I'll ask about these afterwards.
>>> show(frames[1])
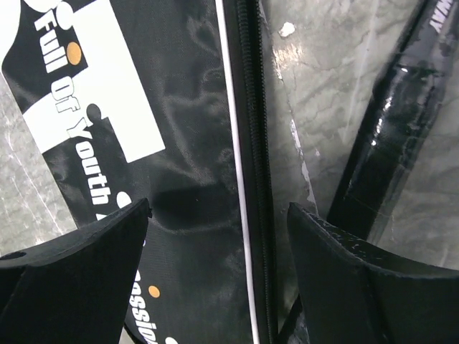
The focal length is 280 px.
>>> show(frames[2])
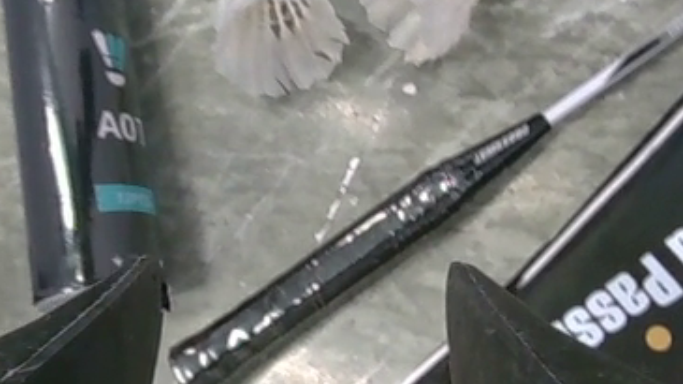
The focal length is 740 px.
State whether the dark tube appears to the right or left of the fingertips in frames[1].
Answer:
right
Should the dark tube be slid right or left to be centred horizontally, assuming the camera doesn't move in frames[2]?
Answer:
right
